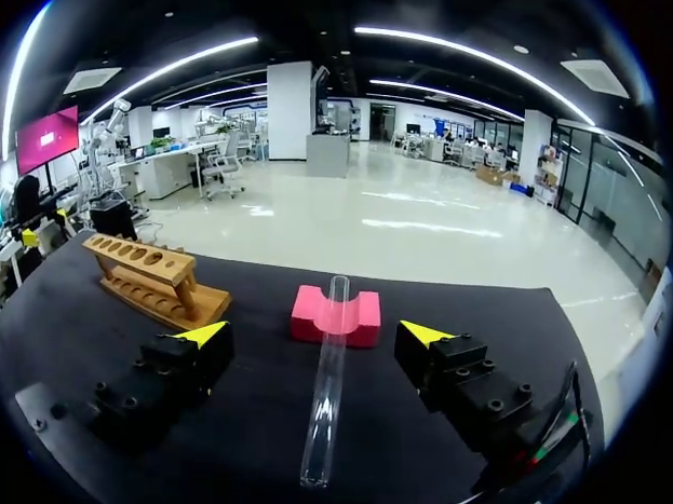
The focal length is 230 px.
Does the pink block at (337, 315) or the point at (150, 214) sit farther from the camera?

That would be the point at (150, 214).

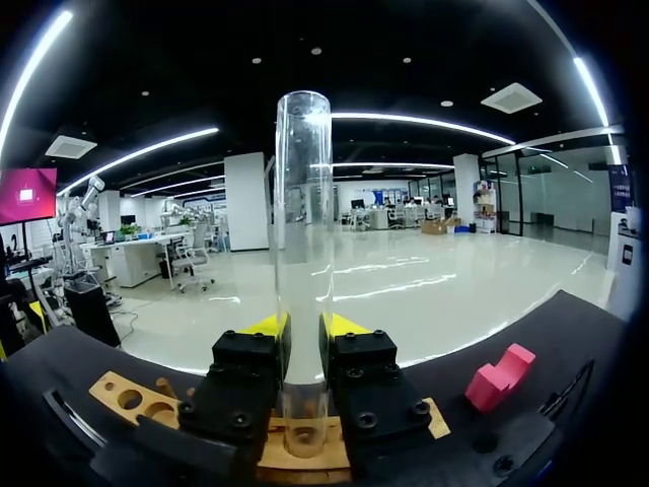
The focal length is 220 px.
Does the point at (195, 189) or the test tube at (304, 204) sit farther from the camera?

That would be the point at (195, 189).

